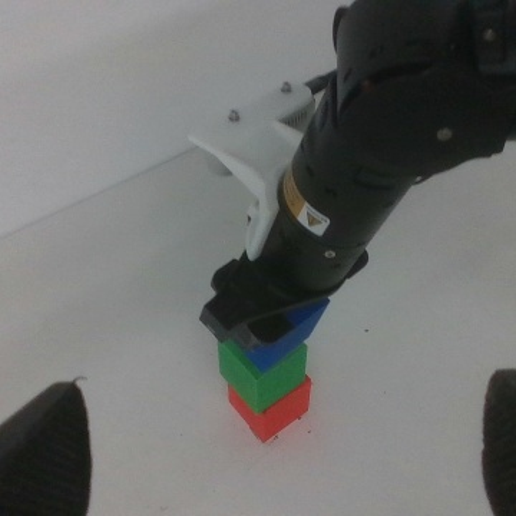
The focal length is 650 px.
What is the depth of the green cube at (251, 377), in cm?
52.8
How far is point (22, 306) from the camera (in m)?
0.66
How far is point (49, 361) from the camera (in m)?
0.61
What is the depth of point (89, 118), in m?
0.72
